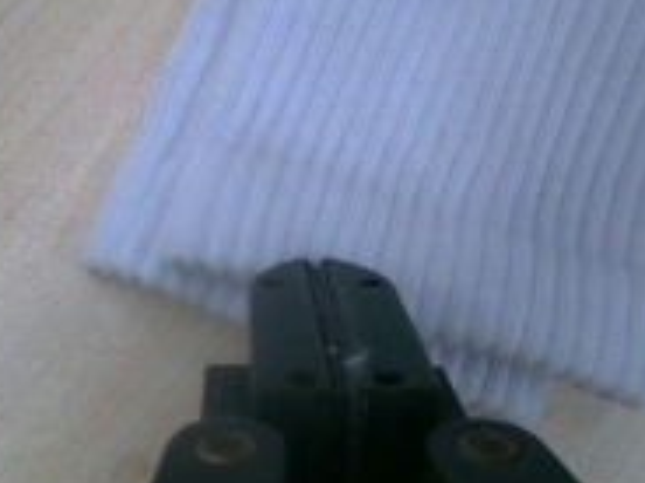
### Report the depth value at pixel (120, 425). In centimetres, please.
Approx. 11.4 centimetres

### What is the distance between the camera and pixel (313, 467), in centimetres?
Approx. 6.7 centimetres

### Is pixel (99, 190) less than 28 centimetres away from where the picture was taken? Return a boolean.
True

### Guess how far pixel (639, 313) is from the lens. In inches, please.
Approx. 4.4 inches

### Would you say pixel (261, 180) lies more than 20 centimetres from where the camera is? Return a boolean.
False

